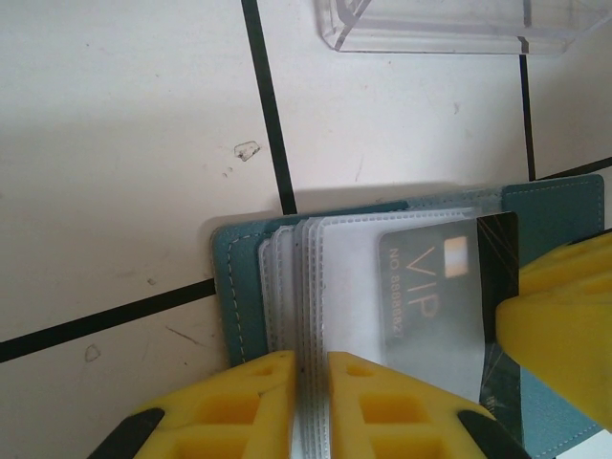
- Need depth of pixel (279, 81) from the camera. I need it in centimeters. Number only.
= 9.4
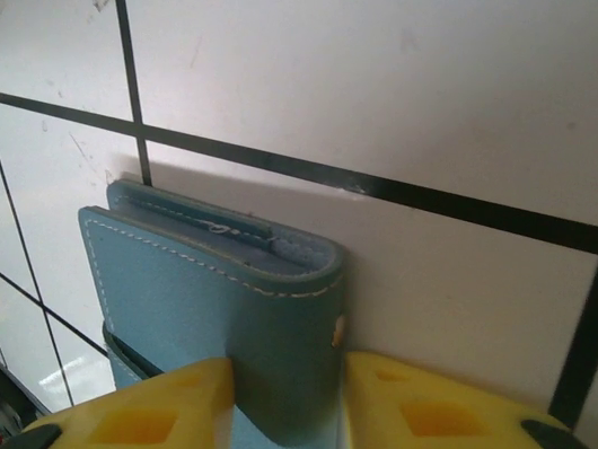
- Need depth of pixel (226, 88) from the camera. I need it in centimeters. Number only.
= 8.7
